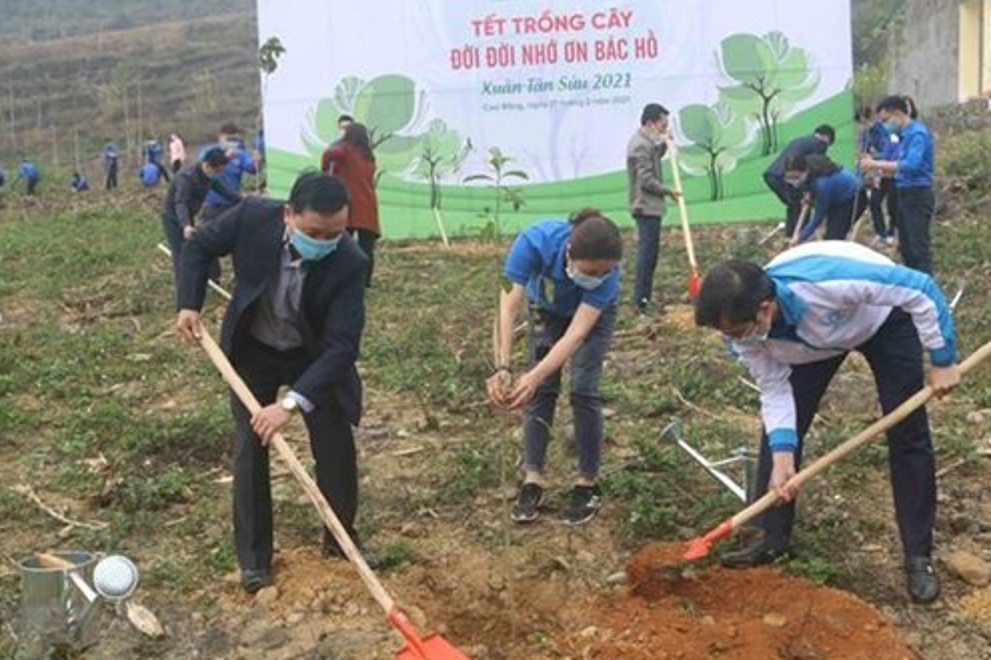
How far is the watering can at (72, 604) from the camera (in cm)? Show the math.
Opposite edges: (20, 581), (139, 581)
Physical size ≈ 34.8 cm
Size in the image = 139 - 20 = 119 px
Focal length ≈ 1120 px
Depth = focal length × physical size / size in the image = 1120 × 34.8 / 119 = 327.5 cm
